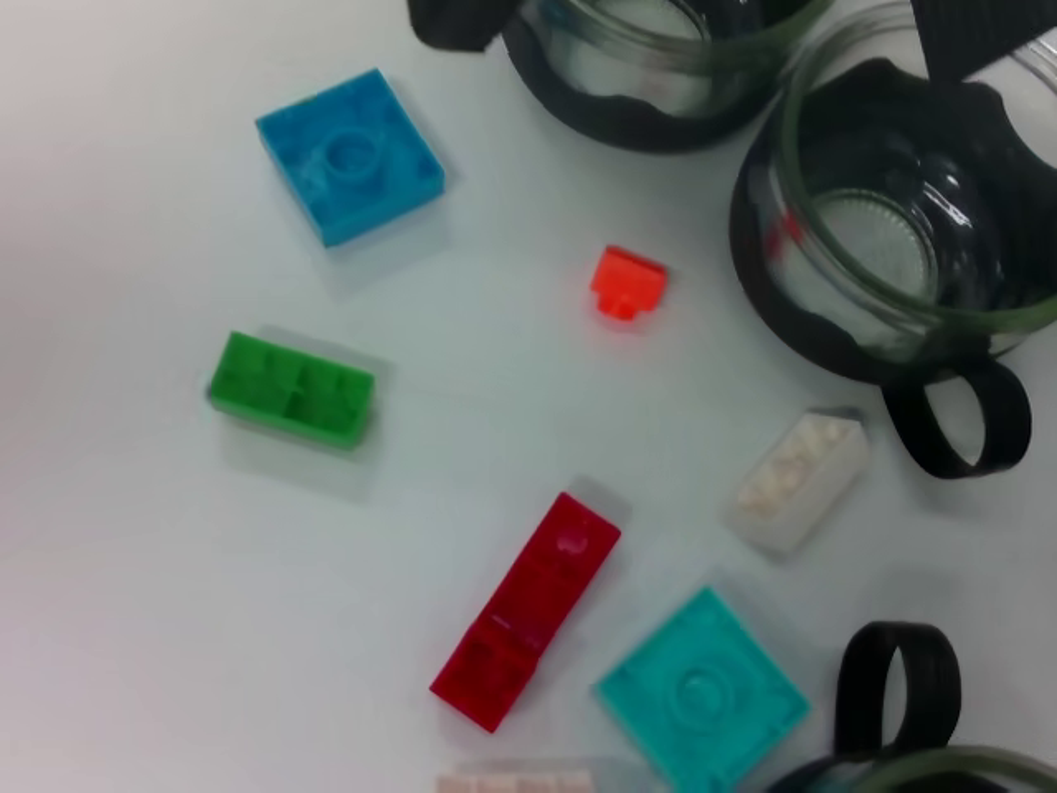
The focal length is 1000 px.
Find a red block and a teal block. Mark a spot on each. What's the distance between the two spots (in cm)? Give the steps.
Red block: pixel (529, 610), depth ≈ 20.3 cm
Teal block: pixel (702, 688), depth ≈ 20.1 cm
Difference in the image plane ≈ 3.8 cm
Depth difference = 20.3 - 20.1 = 0.2 cm
Distance = sqrt(difference in the image plane^2 + depth difference^2) = sqrt(3.8^2 + 0.2^2) = 3.8 cm
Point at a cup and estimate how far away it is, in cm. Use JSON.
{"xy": [917, 217], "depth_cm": 24.6}
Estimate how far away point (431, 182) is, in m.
0.232
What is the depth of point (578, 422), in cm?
22.7
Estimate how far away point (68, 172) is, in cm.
23.4
